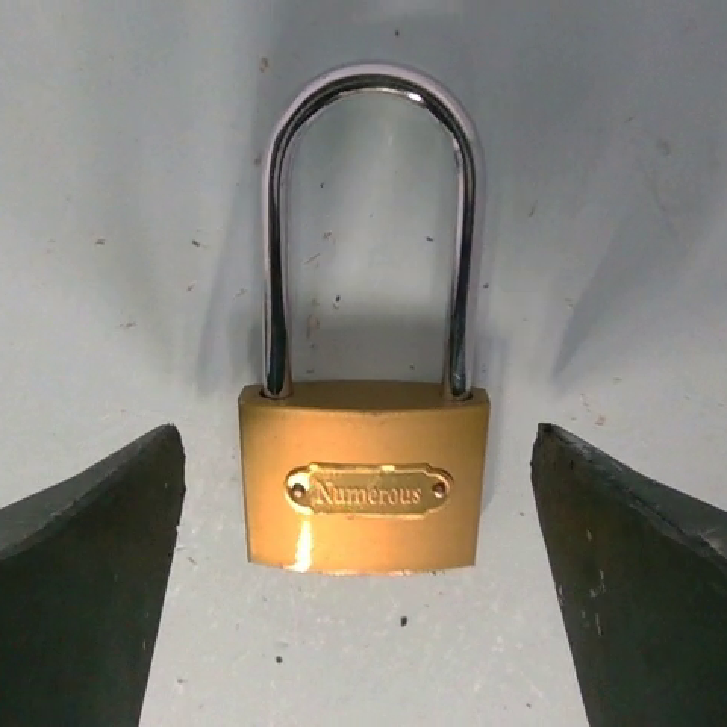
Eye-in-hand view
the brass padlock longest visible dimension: 0.114 m
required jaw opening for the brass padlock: 0.046 m
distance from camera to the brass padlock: 0.146 m
